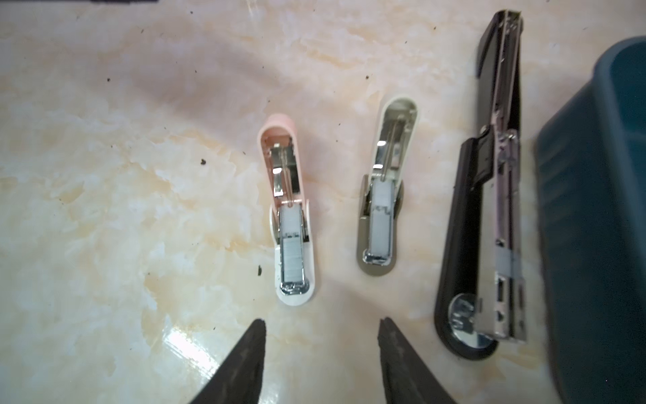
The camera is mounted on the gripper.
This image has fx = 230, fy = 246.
From where the fingers are now, what move reaches the pink stapler at (290, 209)? Give all three directions. (Unit: millimetres) No need to be exact.
=> left: 19 millimeters, up: 15 millimeters, forward: 73 millimeters
Are the gripper fingertips closer than 170 millimeters to the beige stapler at (381, 185)?
[a] Yes
[b] No
=> [a] Yes
